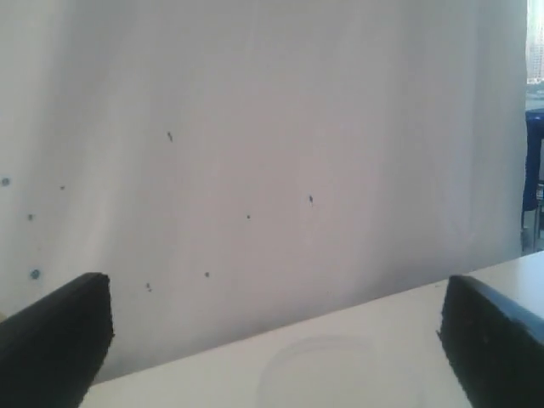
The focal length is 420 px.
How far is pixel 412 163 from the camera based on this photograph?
634mm

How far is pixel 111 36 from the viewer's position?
44.8 cm

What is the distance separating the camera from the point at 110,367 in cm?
50.3

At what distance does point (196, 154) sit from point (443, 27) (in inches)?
16.01

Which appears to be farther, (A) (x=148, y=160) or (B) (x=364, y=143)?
(B) (x=364, y=143)

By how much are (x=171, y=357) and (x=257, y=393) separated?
0.141 meters

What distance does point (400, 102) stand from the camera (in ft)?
1.994

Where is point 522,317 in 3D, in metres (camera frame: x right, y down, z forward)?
(0.054, 0.029, 0.092)

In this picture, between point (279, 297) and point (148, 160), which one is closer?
point (148, 160)

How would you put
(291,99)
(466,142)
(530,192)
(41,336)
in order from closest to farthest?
(41,336) → (291,99) → (466,142) → (530,192)

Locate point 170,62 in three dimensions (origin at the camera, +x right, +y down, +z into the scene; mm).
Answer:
(-114, -139, 475)

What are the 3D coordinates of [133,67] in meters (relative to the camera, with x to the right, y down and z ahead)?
(-0.151, -0.129, 0.461)

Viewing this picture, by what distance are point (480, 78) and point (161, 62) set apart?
488 millimetres

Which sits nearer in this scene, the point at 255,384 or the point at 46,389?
the point at 46,389

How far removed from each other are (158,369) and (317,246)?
25.5 cm

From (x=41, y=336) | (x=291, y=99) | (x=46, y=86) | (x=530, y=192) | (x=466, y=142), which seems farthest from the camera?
(x=530, y=192)

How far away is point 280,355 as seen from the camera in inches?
19.69

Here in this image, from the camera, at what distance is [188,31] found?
1.567 feet

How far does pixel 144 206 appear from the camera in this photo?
0.488m

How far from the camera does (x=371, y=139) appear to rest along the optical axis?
0.598m

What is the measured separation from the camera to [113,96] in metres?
0.457

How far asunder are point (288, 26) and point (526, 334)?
495 millimetres

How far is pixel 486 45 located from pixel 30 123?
638 millimetres
